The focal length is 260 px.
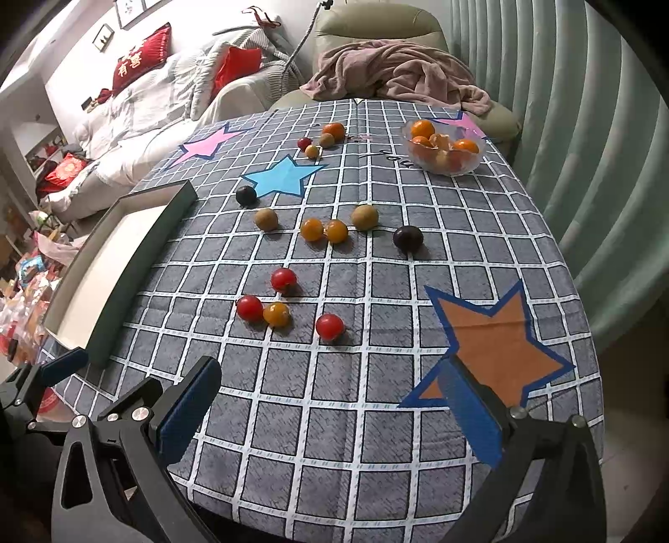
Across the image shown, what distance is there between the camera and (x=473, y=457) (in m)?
0.126

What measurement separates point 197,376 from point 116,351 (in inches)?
8.70

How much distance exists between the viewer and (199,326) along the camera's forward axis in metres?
0.214

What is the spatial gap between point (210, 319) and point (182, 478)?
0.480 feet

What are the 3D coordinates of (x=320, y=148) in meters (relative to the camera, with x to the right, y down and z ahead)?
(-0.013, -0.228, 0.383)

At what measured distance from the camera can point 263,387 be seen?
17.8 centimetres

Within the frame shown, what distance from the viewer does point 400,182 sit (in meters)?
0.303

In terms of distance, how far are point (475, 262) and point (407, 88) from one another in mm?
856

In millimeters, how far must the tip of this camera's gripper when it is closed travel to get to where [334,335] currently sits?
55

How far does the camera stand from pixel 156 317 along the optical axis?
22.6cm

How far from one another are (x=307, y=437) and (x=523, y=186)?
415 mm

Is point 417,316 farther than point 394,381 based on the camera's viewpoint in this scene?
Yes

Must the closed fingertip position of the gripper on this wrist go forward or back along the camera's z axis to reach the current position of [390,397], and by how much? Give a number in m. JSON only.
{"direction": "forward", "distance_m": 0.033}

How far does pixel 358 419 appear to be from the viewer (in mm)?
156

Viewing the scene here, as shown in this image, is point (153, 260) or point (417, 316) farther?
point (153, 260)

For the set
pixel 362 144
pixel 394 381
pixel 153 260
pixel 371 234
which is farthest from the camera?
pixel 362 144

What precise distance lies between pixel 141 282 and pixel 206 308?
12.1cm

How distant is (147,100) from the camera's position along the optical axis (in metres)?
1.189

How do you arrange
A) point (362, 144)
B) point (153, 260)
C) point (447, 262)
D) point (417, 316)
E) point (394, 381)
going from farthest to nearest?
point (362, 144) → point (153, 260) → point (447, 262) → point (417, 316) → point (394, 381)

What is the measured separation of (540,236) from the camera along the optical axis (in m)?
0.221

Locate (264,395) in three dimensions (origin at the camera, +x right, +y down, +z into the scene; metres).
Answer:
(-0.047, 0.081, 0.174)

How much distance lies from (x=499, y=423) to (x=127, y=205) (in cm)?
57.7

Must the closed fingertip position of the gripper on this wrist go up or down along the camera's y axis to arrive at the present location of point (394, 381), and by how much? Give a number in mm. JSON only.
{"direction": "down", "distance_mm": 31}

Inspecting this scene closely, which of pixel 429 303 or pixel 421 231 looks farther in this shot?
pixel 421 231

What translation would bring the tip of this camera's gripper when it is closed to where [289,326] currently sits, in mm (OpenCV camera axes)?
(-32, -4, 76)

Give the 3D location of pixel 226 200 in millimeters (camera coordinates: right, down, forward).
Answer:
(-142, -119, 327)

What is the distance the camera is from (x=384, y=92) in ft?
2.490
